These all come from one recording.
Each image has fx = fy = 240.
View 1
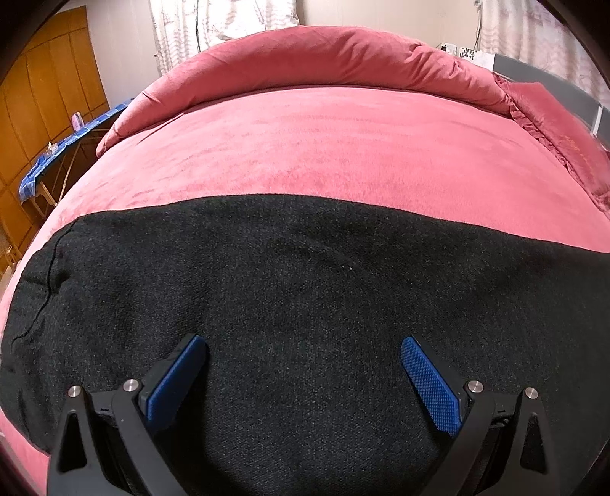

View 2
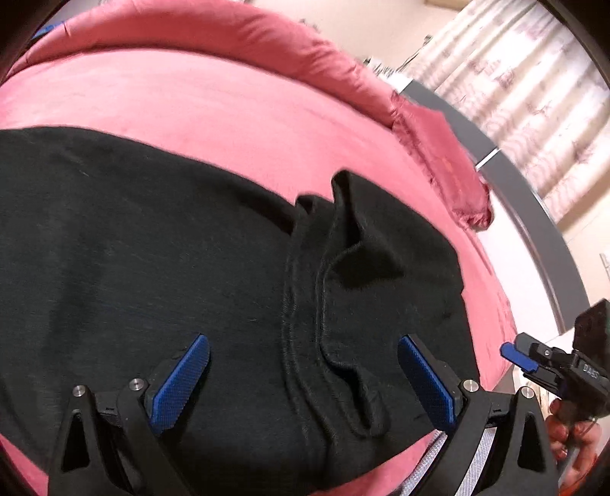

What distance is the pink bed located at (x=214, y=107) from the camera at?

approx. 298 millimetres

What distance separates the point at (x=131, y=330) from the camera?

approx. 100 millimetres

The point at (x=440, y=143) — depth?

approx. 881 millimetres

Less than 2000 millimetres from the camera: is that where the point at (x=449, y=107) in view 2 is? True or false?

true

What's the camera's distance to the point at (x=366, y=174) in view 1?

approx. 223 millimetres

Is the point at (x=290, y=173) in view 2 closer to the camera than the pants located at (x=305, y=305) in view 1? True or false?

false

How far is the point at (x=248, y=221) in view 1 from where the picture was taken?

approx. 151 millimetres

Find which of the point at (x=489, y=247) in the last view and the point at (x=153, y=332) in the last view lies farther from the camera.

the point at (x=489, y=247) in the last view

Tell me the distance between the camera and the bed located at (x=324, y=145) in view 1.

approx. 267 millimetres

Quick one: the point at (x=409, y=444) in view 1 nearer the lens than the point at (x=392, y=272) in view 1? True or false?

true

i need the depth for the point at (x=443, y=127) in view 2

approx. 922 millimetres

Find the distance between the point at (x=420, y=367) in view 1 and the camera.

approx. 85 millimetres

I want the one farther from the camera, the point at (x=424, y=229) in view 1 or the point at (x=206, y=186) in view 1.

the point at (x=206, y=186) in view 1

